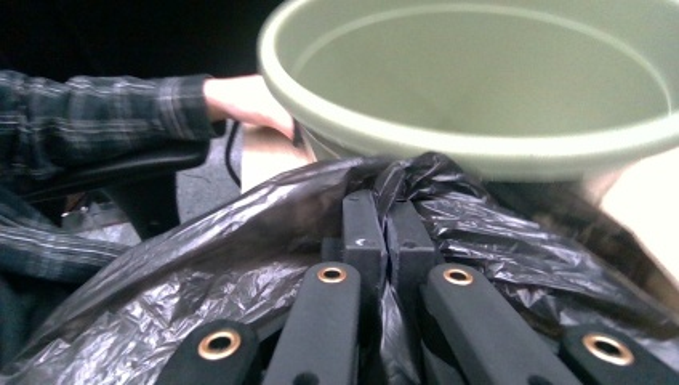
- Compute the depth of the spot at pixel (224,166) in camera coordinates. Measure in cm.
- ~137.2cm
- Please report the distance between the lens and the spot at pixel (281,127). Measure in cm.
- ~40.1cm
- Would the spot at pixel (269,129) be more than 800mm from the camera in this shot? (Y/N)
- N
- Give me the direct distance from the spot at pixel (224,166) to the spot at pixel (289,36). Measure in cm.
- ~124.1cm
